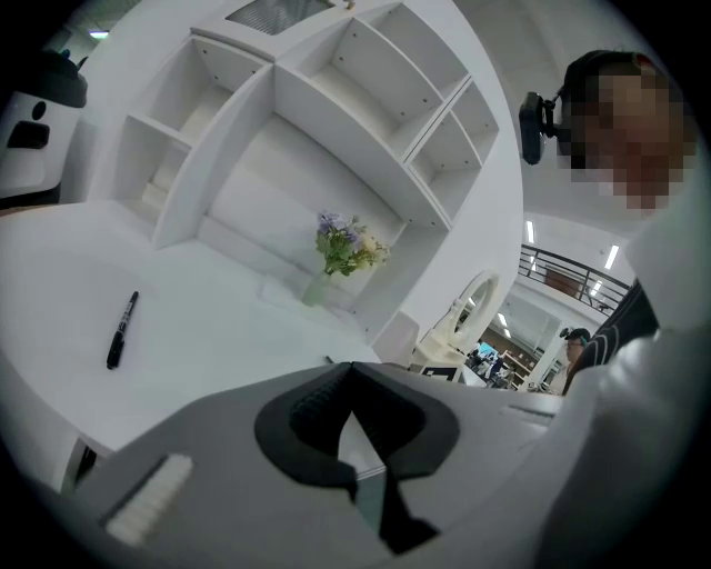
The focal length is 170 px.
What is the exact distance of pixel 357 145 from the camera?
1.290 feet

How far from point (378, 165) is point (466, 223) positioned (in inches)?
30.38

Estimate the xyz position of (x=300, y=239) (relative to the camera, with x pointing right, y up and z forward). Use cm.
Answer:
(-18.8, 15.5, 59.5)

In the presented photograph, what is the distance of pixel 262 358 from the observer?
0.258 metres

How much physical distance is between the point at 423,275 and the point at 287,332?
0.462 metres

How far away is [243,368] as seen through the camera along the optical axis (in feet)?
0.703

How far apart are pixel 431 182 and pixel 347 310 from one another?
0.726 metres

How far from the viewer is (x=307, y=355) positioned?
0.342 meters

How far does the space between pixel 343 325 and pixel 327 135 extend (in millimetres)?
640

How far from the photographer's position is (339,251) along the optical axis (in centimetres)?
48.2

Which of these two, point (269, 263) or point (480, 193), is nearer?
point (269, 263)

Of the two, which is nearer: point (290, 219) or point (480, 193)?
point (290, 219)

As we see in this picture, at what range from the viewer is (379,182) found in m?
0.536

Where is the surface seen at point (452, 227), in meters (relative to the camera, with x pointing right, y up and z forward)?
(0.356, 0.190, 0.522)

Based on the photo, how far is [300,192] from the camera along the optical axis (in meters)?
0.535

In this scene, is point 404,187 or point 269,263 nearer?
point 404,187

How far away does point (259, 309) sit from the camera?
1.229 feet
